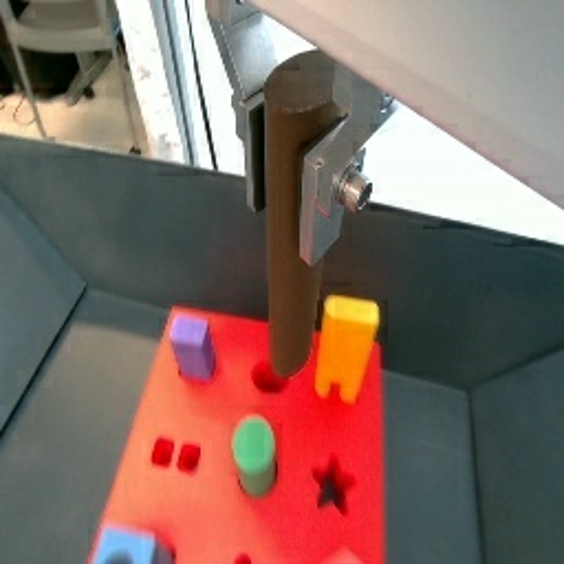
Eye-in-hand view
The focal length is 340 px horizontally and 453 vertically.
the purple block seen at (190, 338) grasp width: 3.3cm
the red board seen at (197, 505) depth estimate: 28.7cm
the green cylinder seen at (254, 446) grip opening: 3.0cm
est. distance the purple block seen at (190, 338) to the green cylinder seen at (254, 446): 9.5cm
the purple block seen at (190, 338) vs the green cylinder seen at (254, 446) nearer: The green cylinder
